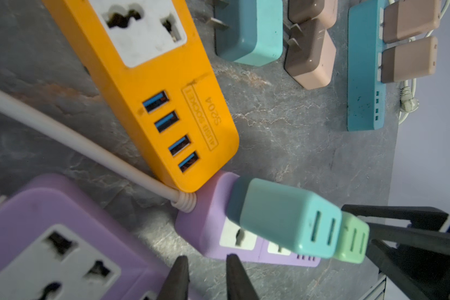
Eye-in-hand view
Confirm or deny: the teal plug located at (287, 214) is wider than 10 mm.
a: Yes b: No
a: Yes
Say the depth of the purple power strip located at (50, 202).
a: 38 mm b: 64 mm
b: 64 mm
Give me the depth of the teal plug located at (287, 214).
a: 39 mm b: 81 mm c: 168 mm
b: 81 mm
